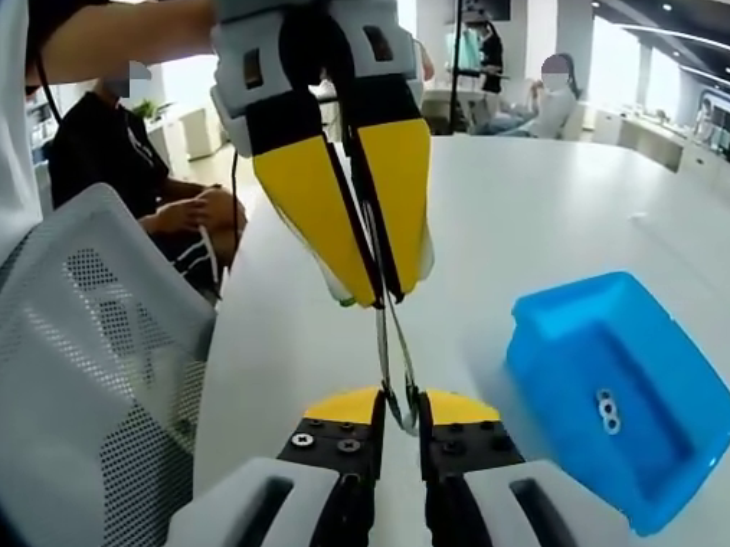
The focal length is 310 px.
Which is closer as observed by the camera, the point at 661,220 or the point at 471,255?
the point at 471,255

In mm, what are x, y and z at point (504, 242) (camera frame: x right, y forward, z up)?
(154, 311, 33)

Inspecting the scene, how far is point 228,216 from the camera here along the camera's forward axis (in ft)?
2.568

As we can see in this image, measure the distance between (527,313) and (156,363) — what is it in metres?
0.274

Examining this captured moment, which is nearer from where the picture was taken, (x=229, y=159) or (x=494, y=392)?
(x=494, y=392)

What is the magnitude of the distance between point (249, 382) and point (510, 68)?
183.52 inches

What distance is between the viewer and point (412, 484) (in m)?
0.138

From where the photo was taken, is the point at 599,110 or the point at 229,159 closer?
the point at 599,110

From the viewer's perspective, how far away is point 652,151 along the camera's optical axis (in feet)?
5.816

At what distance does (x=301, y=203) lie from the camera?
74 millimetres

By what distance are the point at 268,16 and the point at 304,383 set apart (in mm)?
210

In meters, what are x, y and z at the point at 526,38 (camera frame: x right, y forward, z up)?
(2.171, 2.880, 3.325)

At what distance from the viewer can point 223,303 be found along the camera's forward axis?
0.870 ft

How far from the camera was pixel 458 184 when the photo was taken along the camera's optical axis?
437 millimetres

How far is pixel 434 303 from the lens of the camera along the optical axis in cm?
24.9

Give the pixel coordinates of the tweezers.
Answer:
(390, 351)

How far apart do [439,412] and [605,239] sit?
1.189 feet

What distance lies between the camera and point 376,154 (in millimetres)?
76
